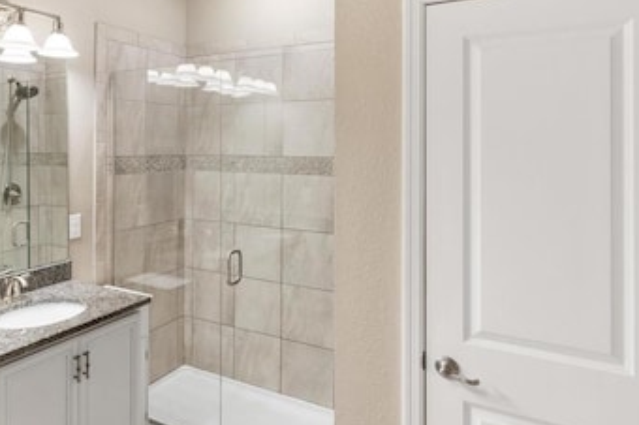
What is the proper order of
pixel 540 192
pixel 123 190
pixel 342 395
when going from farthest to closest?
pixel 123 190 → pixel 342 395 → pixel 540 192

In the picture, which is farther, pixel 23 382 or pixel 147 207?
pixel 147 207

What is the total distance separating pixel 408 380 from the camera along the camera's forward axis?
1.80 meters

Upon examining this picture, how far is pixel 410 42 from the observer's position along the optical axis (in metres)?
1.69

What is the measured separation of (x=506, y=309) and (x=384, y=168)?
52 centimetres

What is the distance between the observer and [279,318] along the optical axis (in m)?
3.25

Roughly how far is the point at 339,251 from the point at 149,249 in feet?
5.42

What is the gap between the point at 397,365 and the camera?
184cm

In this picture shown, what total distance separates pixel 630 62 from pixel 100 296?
2136 millimetres

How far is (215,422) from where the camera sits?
121 inches

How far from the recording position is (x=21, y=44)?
2.17 metres

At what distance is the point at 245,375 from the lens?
3.36 m

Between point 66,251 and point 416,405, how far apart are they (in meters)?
1.77

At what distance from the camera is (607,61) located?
1.50 metres

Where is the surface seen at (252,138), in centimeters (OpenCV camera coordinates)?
(-39, -43, 313)

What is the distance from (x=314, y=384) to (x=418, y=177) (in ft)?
6.22

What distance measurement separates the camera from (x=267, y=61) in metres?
3.04

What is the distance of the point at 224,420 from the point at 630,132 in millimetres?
2434

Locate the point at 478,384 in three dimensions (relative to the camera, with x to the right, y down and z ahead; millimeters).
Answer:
(426, 473, 1721)

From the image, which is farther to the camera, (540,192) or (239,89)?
(239,89)

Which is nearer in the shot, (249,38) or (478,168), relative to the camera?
(478,168)

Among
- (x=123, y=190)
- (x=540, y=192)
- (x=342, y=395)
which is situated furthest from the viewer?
(x=123, y=190)

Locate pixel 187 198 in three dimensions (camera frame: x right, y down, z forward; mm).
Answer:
(-828, -89, 3329)
